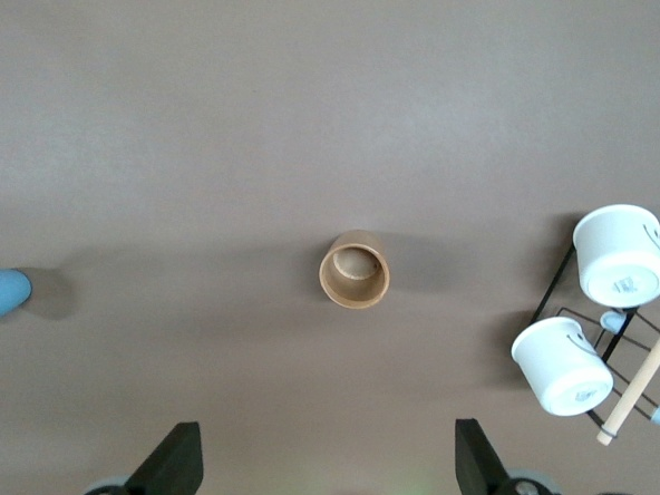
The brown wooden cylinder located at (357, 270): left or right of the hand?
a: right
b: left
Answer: a: right
